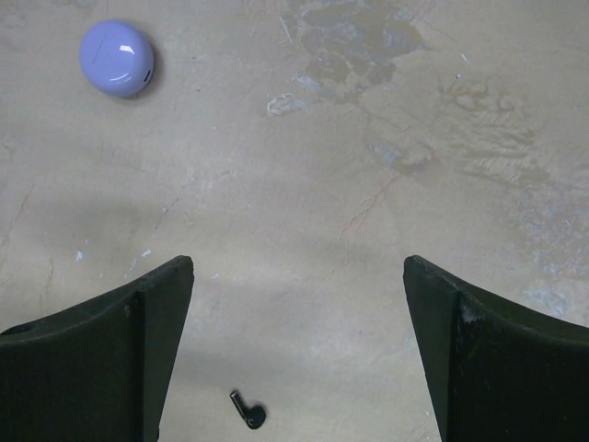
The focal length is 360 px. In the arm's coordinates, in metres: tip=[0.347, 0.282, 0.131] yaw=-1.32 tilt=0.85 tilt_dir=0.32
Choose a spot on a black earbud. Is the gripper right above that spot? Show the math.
Black earbud: pixel (254, 416)
Going straight down, the gripper lands at: (312, 241)
Error right in the picture ≈ -0.045 m
Error up in the picture ≈ -0.134 m
Picture right, in the arm's axes = (cos(yaw), sin(yaw)) = (cos(-1.32), sin(-1.32)) = (0.248, -0.969)
Picture up, in the arm's axes = (-sin(yaw), cos(yaw)) = (0.969, 0.248)
Move = error right · picture right + error up · picture up = -0.045 · (0.248, -0.969) + (-0.134) · (0.969, 0.248) = (-0.141, 0.010) m
Goal = tip + move = (0.347, 0.282) + (-0.141, 0.010) = (0.206, 0.292) m
Length of the move = √((-0.141)² + 0.010²) = 0.141 m
Lined up (within 0.02 m)? 0.141 ≥ 0.02, so no
